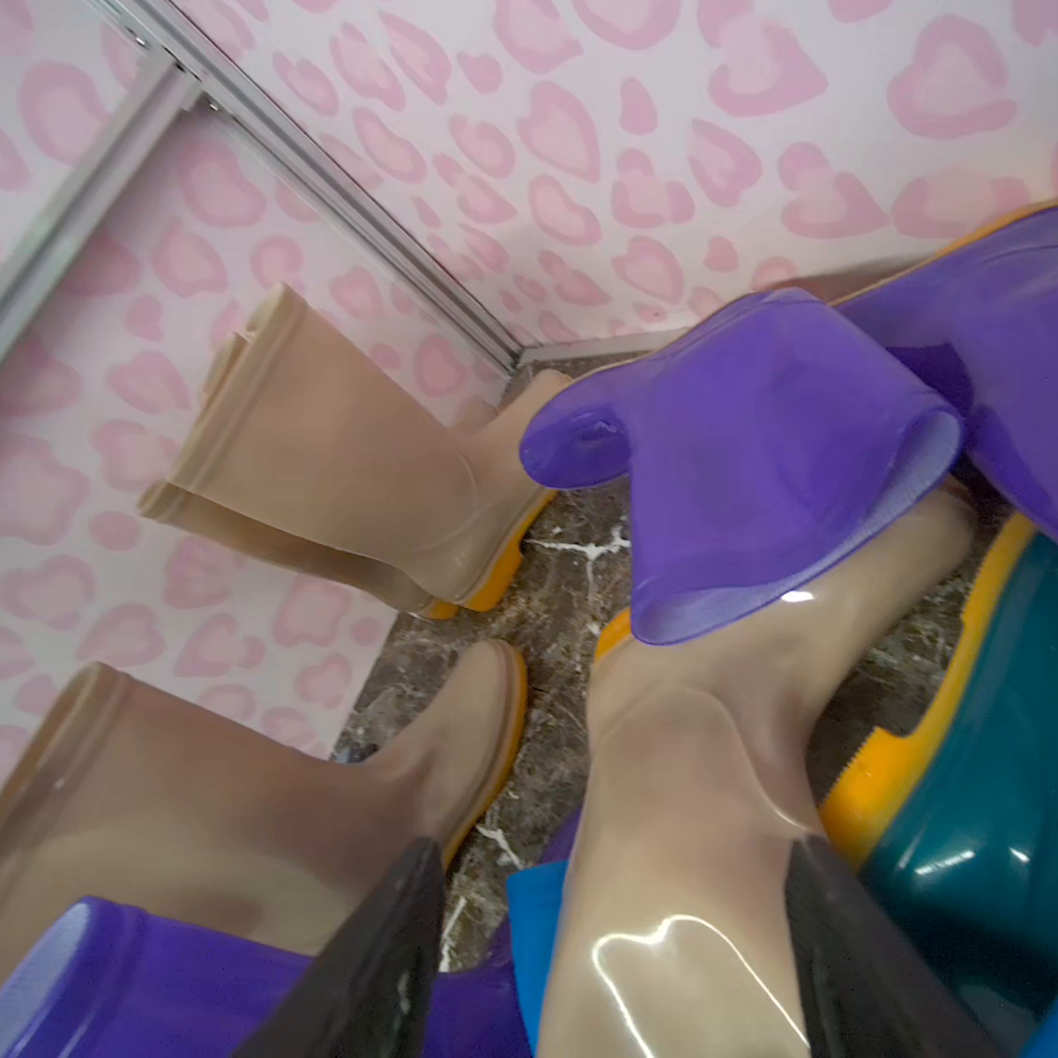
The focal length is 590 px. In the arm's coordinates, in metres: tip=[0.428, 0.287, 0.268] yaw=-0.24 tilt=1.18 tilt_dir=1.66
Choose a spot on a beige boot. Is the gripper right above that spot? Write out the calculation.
Beige boot: at (676, 964)
Spot straight below the gripper: (936, 930)
Error right in the picture ≈ -0.082 m
Error up in the picture ≈ -0.011 m
Picture right, in the arm's axes = (cos(yaw), sin(yaw)) = (cos(-0.24), sin(-0.24)) = (0.971, -0.238)
Picture up, in the arm's axes = (-sin(yaw), cos(yaw)) = (0.238, 0.971)
Move = error right · picture right + error up · picture up = -0.082 · (0.971, -0.238) + (-0.011) · (0.238, 0.971) = (-0.082, 0.009) m
New position = tip + move = (0.428, 0.287) + (-0.082, 0.009) = (0.346, 0.296) m
Length of the move = √((-0.082)² + 0.009²) = 0.082 m
Lined up (within 0.02 m)? 0.082 ≥ 0.02, so no
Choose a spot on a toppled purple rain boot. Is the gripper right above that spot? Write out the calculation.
Toppled purple rain boot: at (776, 435)
Spot straight below the gripper: (936, 930)
Error right in the picture ≈ -0.008 m
Error up in the picture ≈ 0.207 m
Picture right, in the arm's axes = (cos(yaw), sin(yaw)) = (cos(-0.24), sin(-0.24)) = (0.971, -0.238)
Picture up, in the arm's axes = (-sin(yaw), cos(yaw)) = (0.238, 0.971)
Move = error right · picture right + error up · picture up = -0.008 · (0.971, -0.238) + 0.207 · (0.238, 0.971) = (0.041, 0.203) m
New position = tip + move = (0.428, 0.287) + (0.041, 0.203) = (0.469, 0.490) m
Length of the move = √(0.041² + 0.203²) = 0.207 m
Lined up (within 0.02 m)? 0.207 ≥ 0.02, so no
